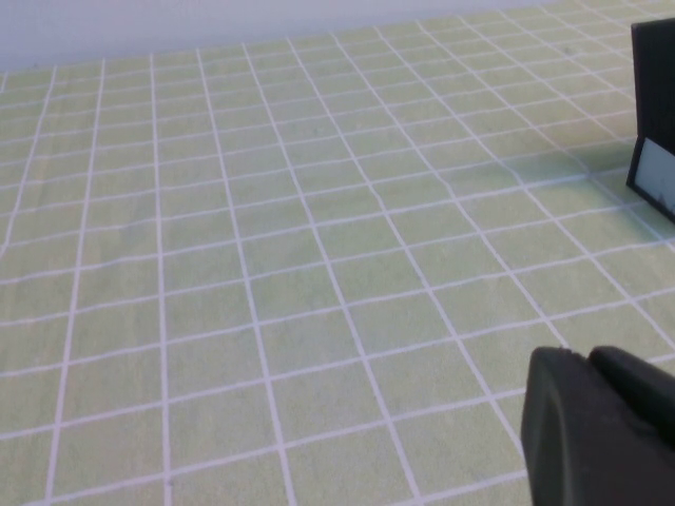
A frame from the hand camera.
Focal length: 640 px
Can you tell me which is farther away, the case seen at 656,105 or point 541,380? Answer in JSON. -> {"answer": "case seen at 656,105"}
What depth would a depth sensor at the camera report for point 354,249? (Unit: cm) A rough figure will do. Answer in JSON. -> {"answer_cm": 38}
Compare the depth of point 210,370 and point 604,477; which is closer to the camera? Answer in JSON. -> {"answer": "point 604,477"}
For point 596,151 and point 55,406, whose distance to the camera is larger? Answer in JSON. -> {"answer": "point 596,151"}
how far away is point 504,151 from the camera in this shot
(Unit: cm) A rough figure will do. Answer in JSON. -> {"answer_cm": 47}
